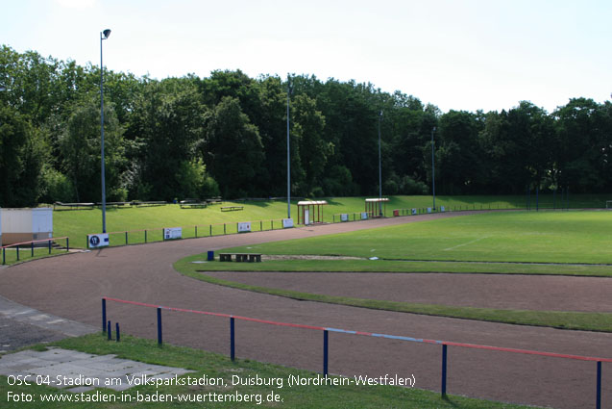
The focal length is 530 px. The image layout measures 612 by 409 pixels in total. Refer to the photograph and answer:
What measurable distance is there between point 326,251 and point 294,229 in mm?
22330

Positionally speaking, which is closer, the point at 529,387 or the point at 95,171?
the point at 529,387

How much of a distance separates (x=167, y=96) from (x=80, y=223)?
3027 cm

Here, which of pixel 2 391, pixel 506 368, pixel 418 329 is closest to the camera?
pixel 2 391

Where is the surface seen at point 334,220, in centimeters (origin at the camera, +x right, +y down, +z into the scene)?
(376, 213, 6850)

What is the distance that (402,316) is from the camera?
15656mm

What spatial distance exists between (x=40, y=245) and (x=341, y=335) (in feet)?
94.6

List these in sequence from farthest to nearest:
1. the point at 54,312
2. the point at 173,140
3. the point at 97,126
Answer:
the point at 173,140
the point at 97,126
the point at 54,312

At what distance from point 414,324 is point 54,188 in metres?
46.4

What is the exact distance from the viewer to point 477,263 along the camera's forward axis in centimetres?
2686

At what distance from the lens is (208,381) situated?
9.20 m

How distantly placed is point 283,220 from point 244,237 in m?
11.1

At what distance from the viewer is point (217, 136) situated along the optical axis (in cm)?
7925

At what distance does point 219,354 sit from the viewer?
11.6m

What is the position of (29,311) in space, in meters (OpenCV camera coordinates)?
(-8.91, 3.43, 16.92)

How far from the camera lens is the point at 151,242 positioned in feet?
136

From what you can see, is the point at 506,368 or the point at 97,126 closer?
the point at 506,368

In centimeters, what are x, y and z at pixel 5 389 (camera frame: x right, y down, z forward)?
(-505, 310, 882)

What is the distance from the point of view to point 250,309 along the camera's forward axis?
1678 centimetres

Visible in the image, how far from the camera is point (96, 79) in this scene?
77.6 m

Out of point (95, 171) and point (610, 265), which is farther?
point (95, 171)

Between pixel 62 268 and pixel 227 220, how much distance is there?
31.7 meters

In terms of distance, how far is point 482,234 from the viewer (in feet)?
145
